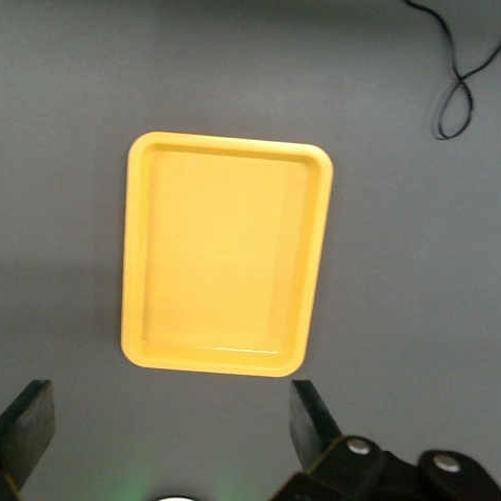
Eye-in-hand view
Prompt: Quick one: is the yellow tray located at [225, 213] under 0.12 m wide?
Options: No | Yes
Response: No

